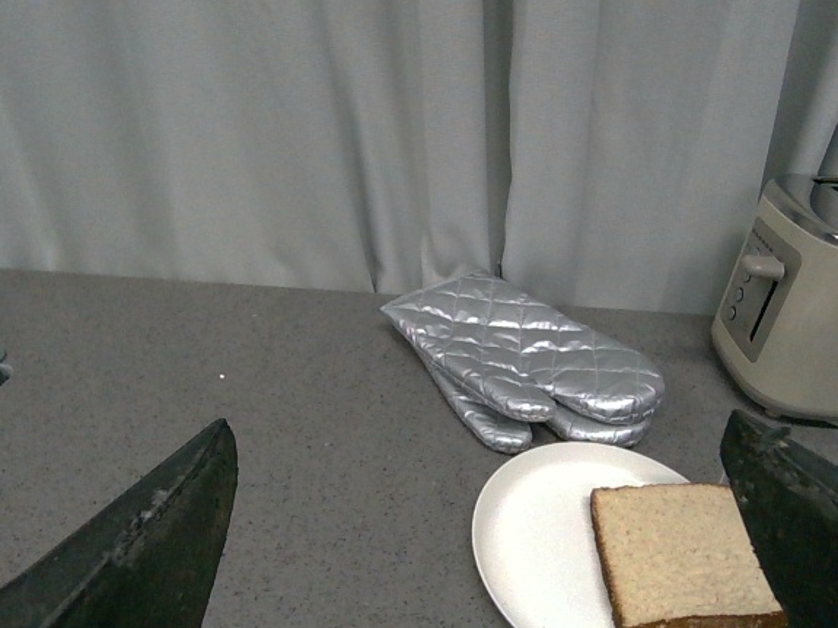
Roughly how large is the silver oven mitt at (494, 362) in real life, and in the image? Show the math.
Physical size ≈ 27.5 cm
Edges: (387, 305), (638, 438)
Apparent size = √((638 - 387)² + (438 - 305)²) = 284 px
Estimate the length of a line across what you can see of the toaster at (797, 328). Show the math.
Physical size ≈ 22.7 cm
Edges: (797, 175), (797, 417)
Apparent size = 417 - 175 = 242 px
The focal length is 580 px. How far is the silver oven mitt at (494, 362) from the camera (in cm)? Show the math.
Distance from the camera = focal length · physical size / apparent size = 580 · 27.5 / 284 = 56.2 cm
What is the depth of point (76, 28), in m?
0.571
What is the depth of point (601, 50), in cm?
54.2
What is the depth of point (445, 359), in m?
0.539
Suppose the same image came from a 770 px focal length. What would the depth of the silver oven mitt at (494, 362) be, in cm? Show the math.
Distance from the camera = focal length · physical size / apparent size = 770 · 27.5 / 284 = 74.6 cm
